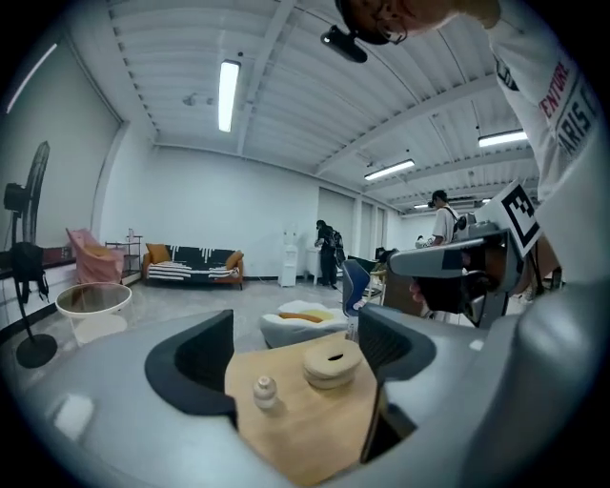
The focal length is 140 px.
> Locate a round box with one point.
(333, 363)
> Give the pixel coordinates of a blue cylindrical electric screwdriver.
I don't see the blue cylindrical electric screwdriver anywhere in the frame.
